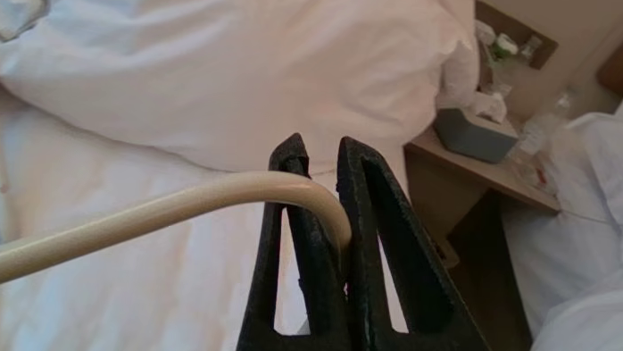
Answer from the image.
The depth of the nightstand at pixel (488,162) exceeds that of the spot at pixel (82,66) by 0.76 m.
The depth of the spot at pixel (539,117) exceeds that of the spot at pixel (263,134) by 0.71 m.
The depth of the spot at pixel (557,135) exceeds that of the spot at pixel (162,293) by 0.90 m.
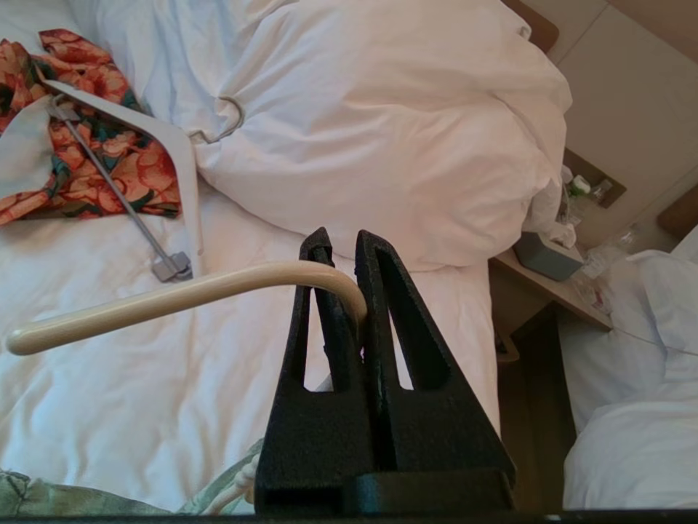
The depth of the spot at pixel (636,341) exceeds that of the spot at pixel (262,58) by 0.57 m.
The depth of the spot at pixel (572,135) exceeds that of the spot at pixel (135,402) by 1.05 m.
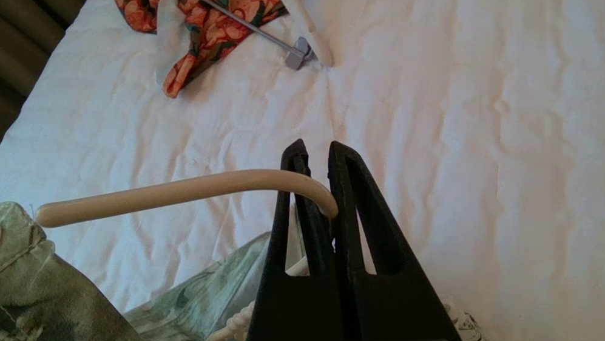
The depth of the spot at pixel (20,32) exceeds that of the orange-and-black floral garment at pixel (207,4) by 0.63 m.
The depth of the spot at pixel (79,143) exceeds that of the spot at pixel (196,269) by 0.18 m.
